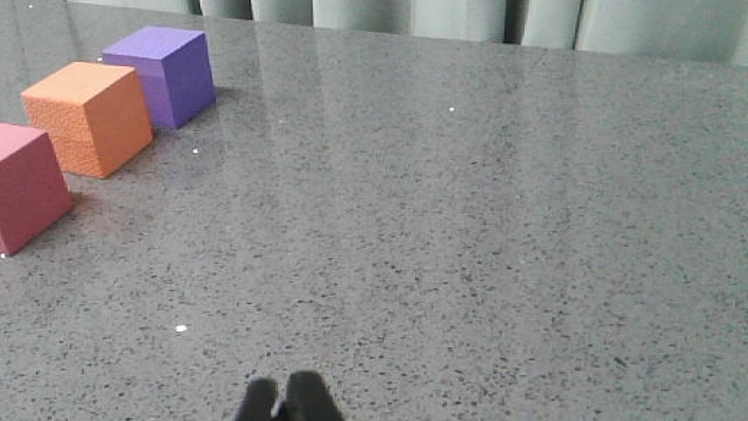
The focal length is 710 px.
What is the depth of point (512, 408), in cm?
30.9
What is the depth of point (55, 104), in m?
0.493
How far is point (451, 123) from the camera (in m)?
0.527
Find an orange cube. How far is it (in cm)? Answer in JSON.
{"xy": [90, 104], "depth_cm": 48.6}
